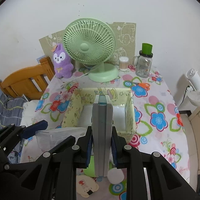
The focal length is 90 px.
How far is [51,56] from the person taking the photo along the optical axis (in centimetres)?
54.8

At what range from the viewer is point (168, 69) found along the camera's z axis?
1.789 ft

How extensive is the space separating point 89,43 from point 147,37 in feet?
1.226

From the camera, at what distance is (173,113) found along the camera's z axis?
0.314 metres

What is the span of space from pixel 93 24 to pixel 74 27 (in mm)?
67

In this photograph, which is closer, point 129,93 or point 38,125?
point 38,125

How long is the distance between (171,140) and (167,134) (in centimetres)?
3.2

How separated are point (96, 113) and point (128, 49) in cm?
54.8

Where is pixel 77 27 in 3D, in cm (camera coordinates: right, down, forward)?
(-7.9, -25.5, 25.2)

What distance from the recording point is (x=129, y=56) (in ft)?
1.741

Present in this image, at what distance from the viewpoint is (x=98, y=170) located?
0.107m

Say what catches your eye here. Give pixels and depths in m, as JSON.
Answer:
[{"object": "yellow bin", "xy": [129, 117], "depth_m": 0.256}, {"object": "remote", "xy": [101, 132], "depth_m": 0.092}]

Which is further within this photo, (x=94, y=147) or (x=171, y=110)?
(x=171, y=110)

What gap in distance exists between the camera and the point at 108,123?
0.294 feet

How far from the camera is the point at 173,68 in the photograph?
53.2 centimetres

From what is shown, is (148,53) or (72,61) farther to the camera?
(72,61)

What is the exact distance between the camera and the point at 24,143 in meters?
0.303

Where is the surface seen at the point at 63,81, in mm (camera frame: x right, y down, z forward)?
(-219, -112, 539)
